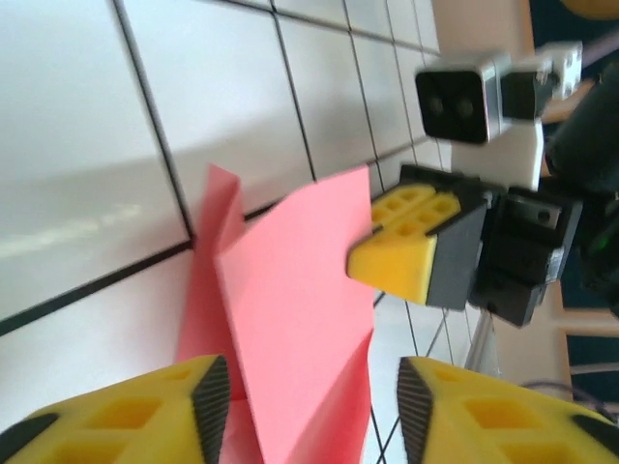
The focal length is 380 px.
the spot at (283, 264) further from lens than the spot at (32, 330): Yep.
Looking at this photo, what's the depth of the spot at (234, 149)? The photo places the spot at (234, 149) at a depth of 17.7 cm.
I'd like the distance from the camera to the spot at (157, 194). From the viewpoint of this photo, the spot at (157, 194) is 14.1 cm away.
